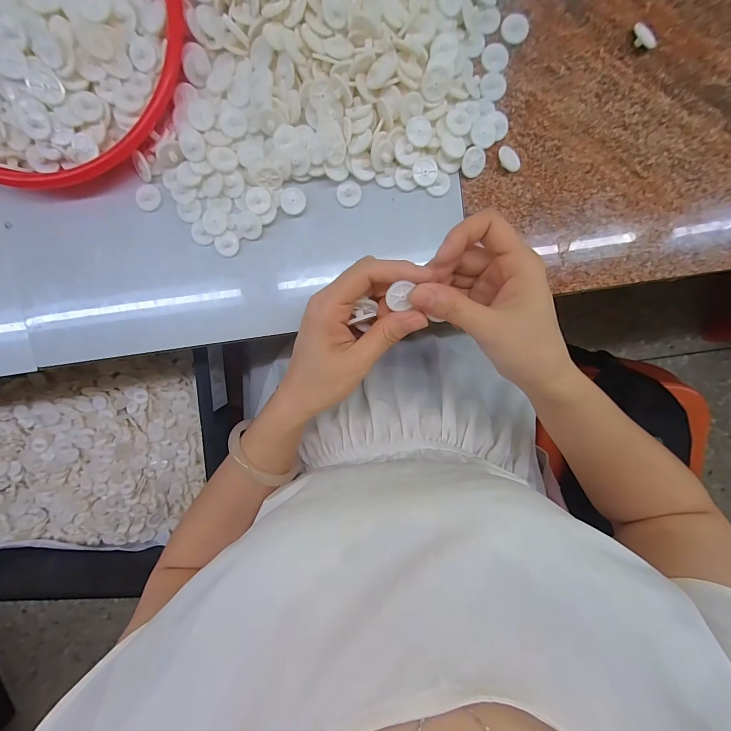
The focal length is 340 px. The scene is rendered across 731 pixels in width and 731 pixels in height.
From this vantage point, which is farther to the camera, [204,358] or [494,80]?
[204,358]

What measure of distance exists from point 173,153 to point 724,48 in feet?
1.52

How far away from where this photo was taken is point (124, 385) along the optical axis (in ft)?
1.64

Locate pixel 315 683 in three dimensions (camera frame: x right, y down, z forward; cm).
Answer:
(-2.3, 14.4, 15.3)

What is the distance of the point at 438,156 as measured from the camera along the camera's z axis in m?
0.28

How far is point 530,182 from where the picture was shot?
11.49 inches

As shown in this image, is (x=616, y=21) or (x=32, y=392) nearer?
(x=616, y=21)

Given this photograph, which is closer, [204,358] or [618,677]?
[618,677]

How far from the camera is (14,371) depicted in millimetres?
310

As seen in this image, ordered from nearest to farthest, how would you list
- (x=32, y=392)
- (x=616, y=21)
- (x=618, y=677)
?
(x=618, y=677) < (x=616, y=21) < (x=32, y=392)

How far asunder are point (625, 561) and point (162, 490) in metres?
0.55

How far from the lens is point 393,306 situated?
0.23m

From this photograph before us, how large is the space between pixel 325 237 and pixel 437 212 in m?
0.10

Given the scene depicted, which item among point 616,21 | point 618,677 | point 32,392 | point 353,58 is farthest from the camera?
point 32,392

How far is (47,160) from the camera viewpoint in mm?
280

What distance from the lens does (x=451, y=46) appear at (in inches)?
10.30

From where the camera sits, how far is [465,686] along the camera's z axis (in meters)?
0.15

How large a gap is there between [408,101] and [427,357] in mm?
247

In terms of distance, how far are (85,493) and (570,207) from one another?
0.70 metres

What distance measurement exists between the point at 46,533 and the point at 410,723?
66.0 cm

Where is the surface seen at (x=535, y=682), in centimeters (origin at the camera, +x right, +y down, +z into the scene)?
(7.3, 13.6, 14.6)

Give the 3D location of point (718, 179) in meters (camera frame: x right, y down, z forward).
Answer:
(0.303, -0.159, 0.291)

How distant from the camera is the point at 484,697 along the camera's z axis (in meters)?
0.14
